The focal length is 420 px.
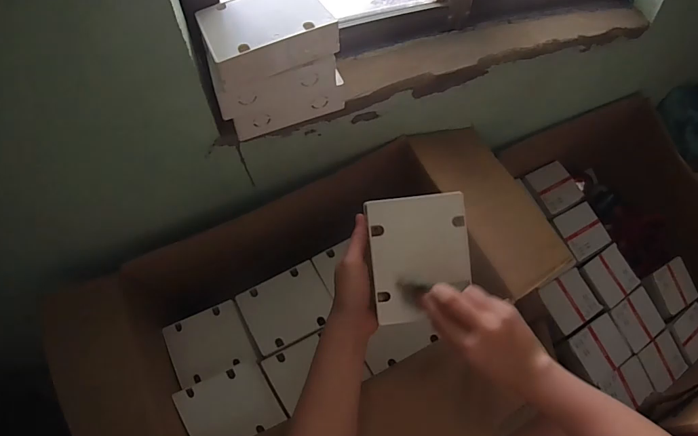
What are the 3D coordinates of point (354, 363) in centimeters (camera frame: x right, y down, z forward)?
(0.5, 16.0, 44.1)

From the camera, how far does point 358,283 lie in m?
0.43

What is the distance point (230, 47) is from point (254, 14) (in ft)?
0.17

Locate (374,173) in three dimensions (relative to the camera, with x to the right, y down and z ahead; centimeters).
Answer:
(3.6, -6.5, 60.5)

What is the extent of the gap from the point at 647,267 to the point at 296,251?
90.2 centimetres

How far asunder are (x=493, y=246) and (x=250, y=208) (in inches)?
12.95

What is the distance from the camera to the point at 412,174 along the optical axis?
0.61 metres

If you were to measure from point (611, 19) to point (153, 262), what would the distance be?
86.6 centimetres

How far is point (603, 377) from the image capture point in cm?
68.6

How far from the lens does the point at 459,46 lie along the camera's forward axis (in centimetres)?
55.0

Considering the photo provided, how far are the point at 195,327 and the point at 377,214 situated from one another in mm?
362

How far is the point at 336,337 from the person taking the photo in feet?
1.43

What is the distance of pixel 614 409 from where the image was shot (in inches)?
12.83

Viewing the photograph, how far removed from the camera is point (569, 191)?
89.4 centimetres

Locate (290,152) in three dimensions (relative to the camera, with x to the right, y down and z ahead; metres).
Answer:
(-0.076, -0.084, 0.536)

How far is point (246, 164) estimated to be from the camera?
1.715 ft

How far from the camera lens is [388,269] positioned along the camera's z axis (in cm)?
43.2
